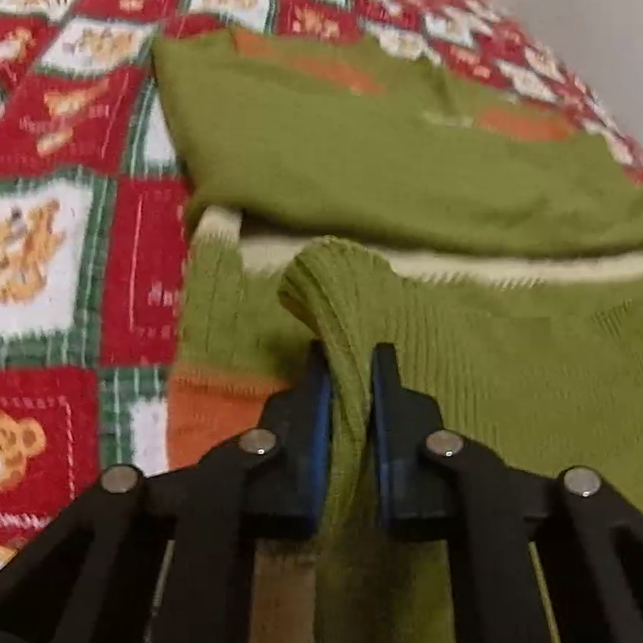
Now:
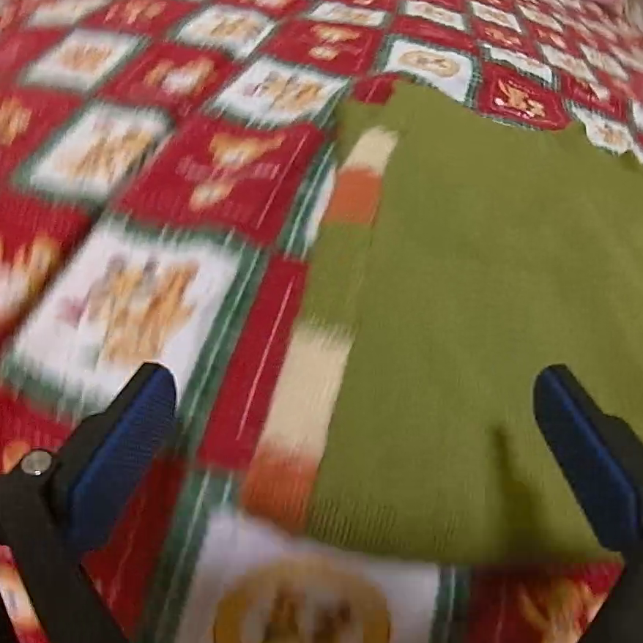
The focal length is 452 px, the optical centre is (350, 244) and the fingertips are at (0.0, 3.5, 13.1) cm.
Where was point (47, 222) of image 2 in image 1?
out of view
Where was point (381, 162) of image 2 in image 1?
[201, 88]
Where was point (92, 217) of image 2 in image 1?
out of view
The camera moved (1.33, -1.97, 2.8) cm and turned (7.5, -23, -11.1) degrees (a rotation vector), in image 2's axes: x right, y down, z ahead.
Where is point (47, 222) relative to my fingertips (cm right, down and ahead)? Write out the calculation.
Match in image 1: out of view, so can't triangulate
Depth ≈ 18.1 cm
Right of the camera ≈ -14.5 cm
Down from the camera ≈ -1.0 cm
From the fingertips = (right, down, depth) − fingertips = (-14.5, -1.0, 18.1) − (0.0, 3.5, 13.1) = (-14.5, -4.5, 5.0) cm
Between the fingers? no
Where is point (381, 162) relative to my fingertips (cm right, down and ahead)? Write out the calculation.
Match in image 1: (201, 88)
Lens distortion: too large to triangulate
Depth ≈ 21.8 cm
Right of the camera = (x − centre x) × depth ÷ focal length = (381 − 350) × 21.8 ÷ 452 = 1.5 cm
Down from the camera = (y − centre y) × depth ÷ focal length = (162 − 244) × 21.8 ÷ 452 = -4.0 cm
From the fingertips = (right, down, depth) − fingertips = (1.5, -4.0, 21.8) − (0.0, 3.5, 13.1) = (1.5, -7.5, 8.7) cm
Between the fingers? no
